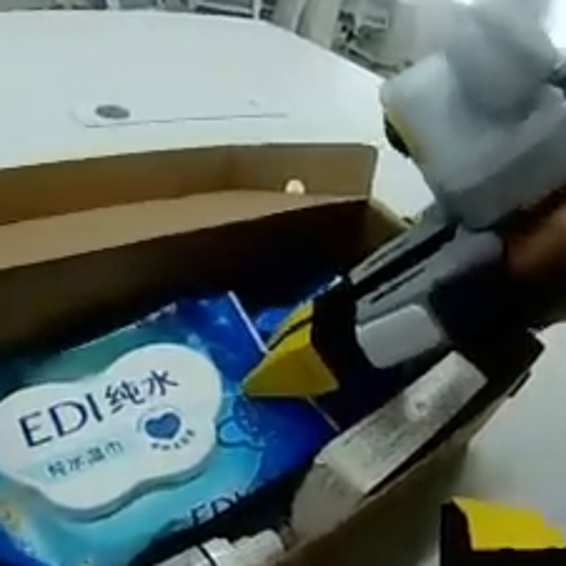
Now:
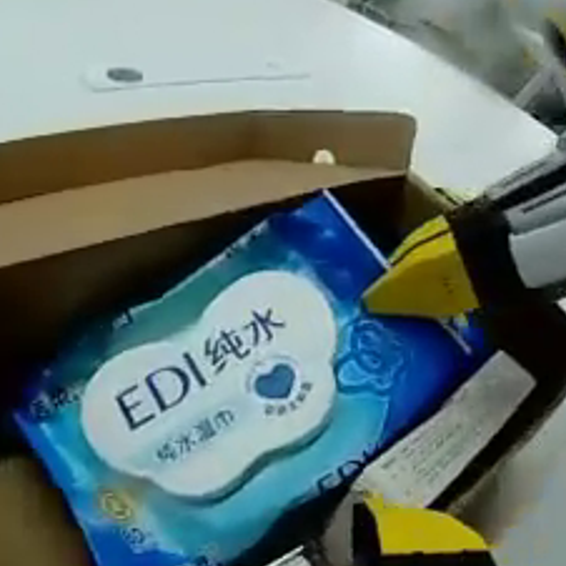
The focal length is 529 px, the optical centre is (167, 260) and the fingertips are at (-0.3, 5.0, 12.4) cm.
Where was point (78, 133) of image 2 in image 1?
[71, 163]
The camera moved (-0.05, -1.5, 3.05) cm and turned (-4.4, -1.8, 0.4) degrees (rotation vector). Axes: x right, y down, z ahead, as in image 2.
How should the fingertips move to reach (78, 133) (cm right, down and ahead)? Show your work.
In image 1: (71, 163)
Lens distortion: small
With the camera's turn undone = (71, 163) rotated by (4.4, 1.8, -0.4) degrees = (86, 122)
Shift in y = 122 − 133 = -11 px
Pixels from centre = 122 − 260 = -138 px
Depth = (focal length × move down − pixels from centre × move ahead) / shift = (529 × (-1.5) − (-138) × 3.05) / (-11) = (-793.5 − (-420.9)) / (-11) = -372.6 / (-11) = 33.9 cm
Right of the camera ≈ -5.9 cm
Down from the camera ≈ -8.4 cm
From the fingertips = (right, down, depth) − fingertips = (-5.9, -8.4, 33.9) − (-0.3, 5.0, 12.4) = (-5.6, -13.4, 21.5) cm
If I closed now, would that point be between the fingertips? no
